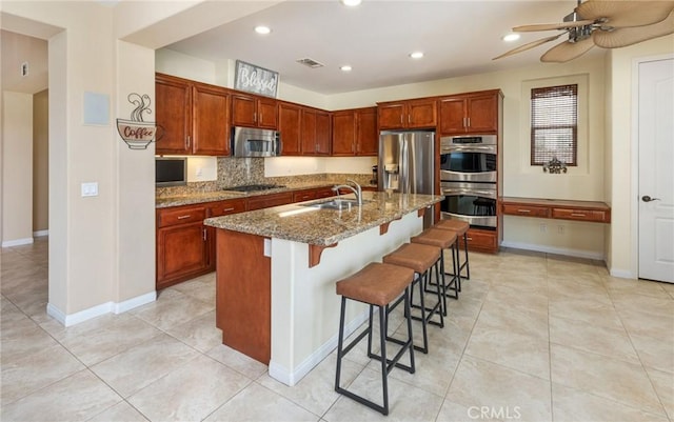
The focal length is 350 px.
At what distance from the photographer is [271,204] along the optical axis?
4.89 meters

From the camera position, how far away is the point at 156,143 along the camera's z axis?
3.71 metres

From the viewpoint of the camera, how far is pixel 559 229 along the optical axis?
5.09 meters

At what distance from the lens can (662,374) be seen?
2.21 metres

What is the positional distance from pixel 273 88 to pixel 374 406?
4.62 metres

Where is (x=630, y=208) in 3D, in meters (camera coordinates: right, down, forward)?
(3.39, -0.02, 4.01)

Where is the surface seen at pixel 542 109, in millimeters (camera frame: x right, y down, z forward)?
(3005, -1476, 5062)

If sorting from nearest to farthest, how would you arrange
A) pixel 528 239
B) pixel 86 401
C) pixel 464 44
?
pixel 86 401
pixel 464 44
pixel 528 239

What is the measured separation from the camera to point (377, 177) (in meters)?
6.07

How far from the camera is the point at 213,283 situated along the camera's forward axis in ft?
12.7

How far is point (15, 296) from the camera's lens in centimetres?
348

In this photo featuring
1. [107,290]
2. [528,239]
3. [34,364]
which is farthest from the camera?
[528,239]

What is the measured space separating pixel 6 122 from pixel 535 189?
8.21 m

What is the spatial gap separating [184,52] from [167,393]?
3908 millimetres

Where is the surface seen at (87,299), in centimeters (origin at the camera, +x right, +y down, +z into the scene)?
(-215, 76, 299)

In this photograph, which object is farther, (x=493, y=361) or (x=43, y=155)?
(x=43, y=155)

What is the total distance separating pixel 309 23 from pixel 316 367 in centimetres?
310

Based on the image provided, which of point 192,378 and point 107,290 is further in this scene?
point 107,290

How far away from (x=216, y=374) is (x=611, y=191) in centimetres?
465

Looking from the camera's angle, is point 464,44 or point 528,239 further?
point 528,239

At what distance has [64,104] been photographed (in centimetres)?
276

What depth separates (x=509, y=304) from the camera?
331cm

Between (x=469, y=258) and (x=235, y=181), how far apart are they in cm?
356
